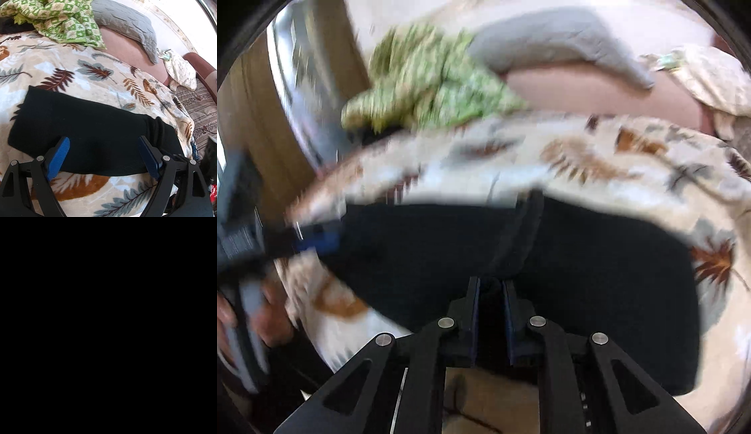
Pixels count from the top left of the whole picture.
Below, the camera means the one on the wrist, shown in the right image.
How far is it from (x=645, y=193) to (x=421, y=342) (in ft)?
0.90

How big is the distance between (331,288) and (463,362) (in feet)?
0.74

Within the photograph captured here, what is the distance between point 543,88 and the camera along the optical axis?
18.87 inches

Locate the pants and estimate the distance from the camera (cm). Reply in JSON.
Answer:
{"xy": [600, 286], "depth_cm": 12.0}

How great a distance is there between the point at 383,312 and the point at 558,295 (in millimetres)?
147

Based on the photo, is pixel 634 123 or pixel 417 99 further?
pixel 417 99

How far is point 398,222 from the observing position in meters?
0.22

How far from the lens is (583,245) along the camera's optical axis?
0.473 feet

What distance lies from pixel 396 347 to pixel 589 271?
0.410ft

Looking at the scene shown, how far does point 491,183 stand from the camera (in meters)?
0.27

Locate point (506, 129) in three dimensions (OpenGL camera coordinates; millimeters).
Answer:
(39, 224, -420)

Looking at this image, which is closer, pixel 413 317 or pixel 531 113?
pixel 413 317

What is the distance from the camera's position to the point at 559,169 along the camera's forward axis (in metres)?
0.27

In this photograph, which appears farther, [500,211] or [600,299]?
[500,211]

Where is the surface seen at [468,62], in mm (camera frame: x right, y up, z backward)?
(-62, 521, -477)

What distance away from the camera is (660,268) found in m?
0.11

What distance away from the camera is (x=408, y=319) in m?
0.15

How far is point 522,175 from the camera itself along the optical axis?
274mm
